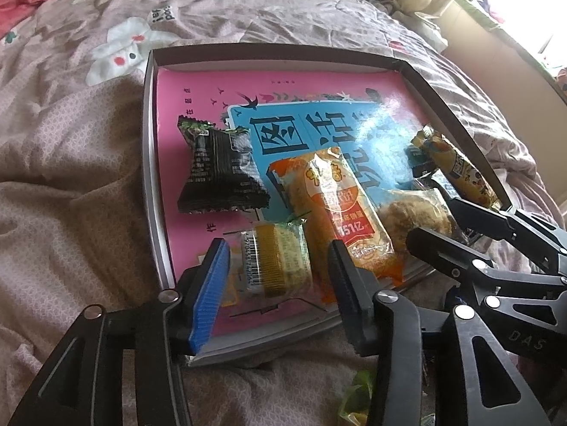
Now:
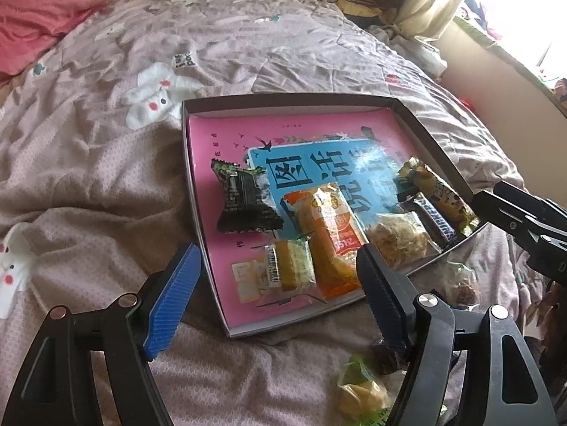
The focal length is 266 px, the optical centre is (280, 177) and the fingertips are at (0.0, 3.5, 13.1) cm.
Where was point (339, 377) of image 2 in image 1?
[341, 405]
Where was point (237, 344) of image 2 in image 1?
[201, 372]
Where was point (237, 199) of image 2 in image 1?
[206, 166]
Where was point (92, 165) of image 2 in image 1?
[35, 128]
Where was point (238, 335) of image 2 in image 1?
[198, 362]
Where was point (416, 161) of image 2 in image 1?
[431, 130]
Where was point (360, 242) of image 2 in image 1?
[372, 227]
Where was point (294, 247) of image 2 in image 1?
[283, 234]
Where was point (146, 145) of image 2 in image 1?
[103, 103]
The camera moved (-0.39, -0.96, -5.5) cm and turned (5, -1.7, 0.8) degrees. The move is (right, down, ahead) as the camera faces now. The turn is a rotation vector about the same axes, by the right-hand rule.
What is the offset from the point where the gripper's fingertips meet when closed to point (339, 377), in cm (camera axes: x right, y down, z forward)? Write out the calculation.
Match in image 1: (341, 405)
Lens distortion: too large to triangulate
Estimated depth: about 14.5 cm
Right of the camera: about 4.1 cm
Down from the camera: about 14.2 cm
Offset = (right, down, depth) - fingertips = (4.1, 14.2, 14.5) - (0.0, 3.5, 13.1) = (4.1, 10.7, 1.4) cm
If I closed now, would that point be between the fingertips? no
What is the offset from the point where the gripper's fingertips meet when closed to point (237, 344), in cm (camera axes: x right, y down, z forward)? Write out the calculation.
Match in image 1: (201, 372)
Lens distortion: too large to triangulate
Estimated depth: about 13.7 cm
Right of the camera: about -2.7 cm
Down from the camera: about 10.2 cm
Offset = (right, down, depth) - fingertips = (-2.7, 10.2, 13.7) - (0.0, 3.5, 13.1) = (-2.7, 6.7, 0.6) cm
If I closed now, would that point be between the fingertips? no
